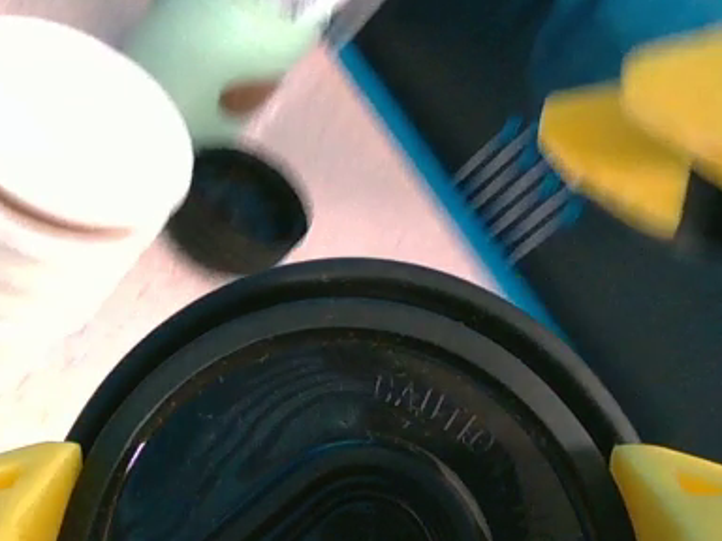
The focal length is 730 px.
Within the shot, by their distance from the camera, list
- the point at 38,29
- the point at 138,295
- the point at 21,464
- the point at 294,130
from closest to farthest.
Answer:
the point at 21,464 → the point at 38,29 → the point at 138,295 → the point at 294,130

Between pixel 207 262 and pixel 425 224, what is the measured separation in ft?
1.002

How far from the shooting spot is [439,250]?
28.20 inches

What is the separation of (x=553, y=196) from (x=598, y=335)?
14.8 centimetres

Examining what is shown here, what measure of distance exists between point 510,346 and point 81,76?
208mm

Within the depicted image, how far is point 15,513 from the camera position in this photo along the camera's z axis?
0.076m

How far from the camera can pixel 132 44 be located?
19.34 inches

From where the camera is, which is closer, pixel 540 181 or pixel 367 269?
pixel 367 269

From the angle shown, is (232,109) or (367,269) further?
(232,109)

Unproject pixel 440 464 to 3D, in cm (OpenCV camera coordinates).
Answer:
(1.1, 2.6, 10.0)

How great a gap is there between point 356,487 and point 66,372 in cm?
32.7

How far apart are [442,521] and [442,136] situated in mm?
765

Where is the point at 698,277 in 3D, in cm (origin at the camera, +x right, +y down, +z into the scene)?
(31.2, 0.5, 68.9)

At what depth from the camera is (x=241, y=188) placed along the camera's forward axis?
50.2 cm

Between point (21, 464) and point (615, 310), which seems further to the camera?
point (615, 310)

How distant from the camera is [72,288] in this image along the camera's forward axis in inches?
9.71

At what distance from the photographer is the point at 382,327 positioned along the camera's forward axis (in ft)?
0.344

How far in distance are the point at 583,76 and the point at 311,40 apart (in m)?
0.357

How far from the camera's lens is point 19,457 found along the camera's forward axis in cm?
8.6

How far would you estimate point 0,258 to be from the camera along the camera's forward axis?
224mm

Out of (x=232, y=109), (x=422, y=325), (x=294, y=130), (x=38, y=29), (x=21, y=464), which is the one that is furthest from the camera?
(x=294, y=130)

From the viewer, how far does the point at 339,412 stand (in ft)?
0.335

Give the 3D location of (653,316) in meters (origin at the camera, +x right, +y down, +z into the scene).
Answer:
(0.281, 0.043, 0.717)
